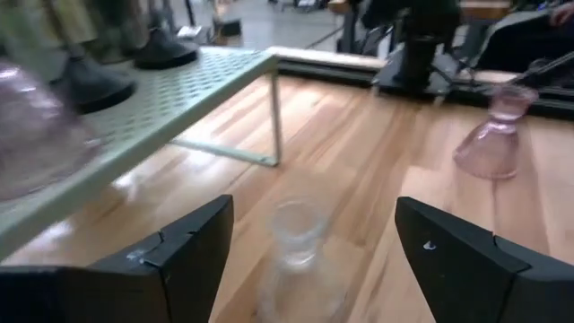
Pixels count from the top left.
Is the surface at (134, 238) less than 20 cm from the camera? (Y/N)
N.
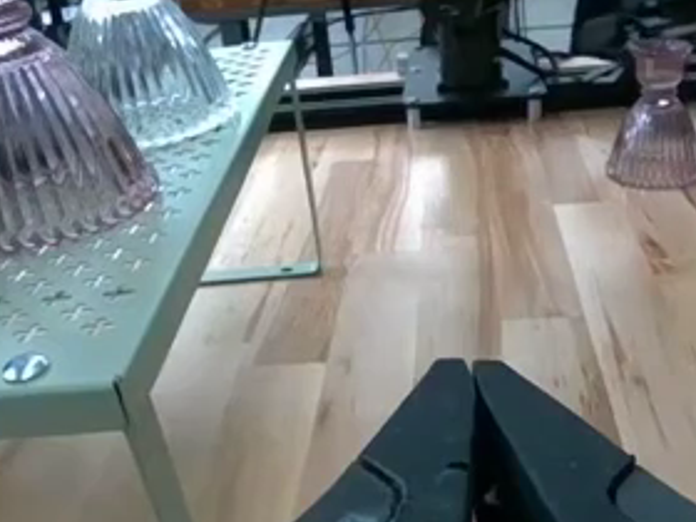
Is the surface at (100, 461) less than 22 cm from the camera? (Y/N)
N.
